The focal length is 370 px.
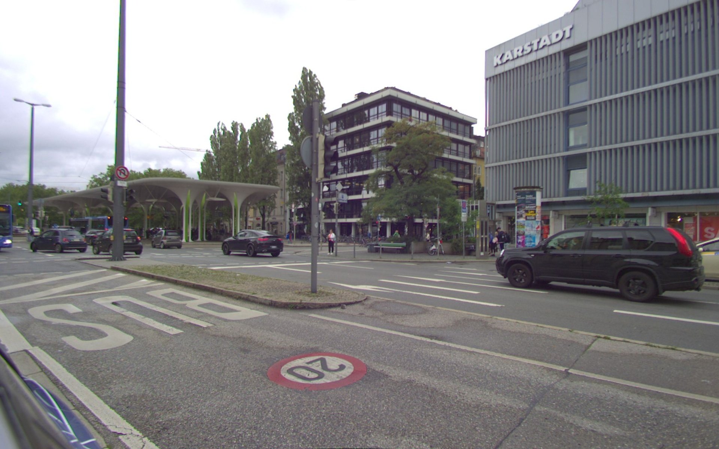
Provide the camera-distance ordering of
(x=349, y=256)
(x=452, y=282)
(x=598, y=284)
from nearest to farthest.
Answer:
(x=598, y=284) < (x=452, y=282) < (x=349, y=256)

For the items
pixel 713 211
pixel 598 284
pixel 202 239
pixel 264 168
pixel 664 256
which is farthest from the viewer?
pixel 264 168

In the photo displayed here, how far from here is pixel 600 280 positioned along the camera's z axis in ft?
28.7

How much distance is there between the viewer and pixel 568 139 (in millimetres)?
33623

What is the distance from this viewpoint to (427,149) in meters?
24.7

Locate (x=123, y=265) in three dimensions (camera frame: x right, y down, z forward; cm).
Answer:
(-904, 161, 1465)

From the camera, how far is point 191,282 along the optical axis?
9.05 m

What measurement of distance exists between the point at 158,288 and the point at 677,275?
11538 mm

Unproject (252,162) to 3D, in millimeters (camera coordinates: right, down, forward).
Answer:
(-20724, -12022, 76048)

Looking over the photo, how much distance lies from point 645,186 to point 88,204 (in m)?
78.0

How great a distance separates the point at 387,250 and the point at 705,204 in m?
23.2

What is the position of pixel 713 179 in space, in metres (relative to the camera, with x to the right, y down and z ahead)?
(24.58, -2.88, 25.52)

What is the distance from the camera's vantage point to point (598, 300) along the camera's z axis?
8264mm

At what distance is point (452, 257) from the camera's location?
21.4 meters

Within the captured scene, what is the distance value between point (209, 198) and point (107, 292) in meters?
36.2

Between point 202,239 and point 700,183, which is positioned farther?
point 202,239

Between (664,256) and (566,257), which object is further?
(566,257)

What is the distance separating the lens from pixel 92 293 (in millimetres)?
8246

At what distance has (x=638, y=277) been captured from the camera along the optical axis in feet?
27.0

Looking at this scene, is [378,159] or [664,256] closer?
[664,256]

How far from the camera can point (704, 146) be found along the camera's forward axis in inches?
1041

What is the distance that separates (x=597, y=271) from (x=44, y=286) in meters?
13.7

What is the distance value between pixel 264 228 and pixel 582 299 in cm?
7301
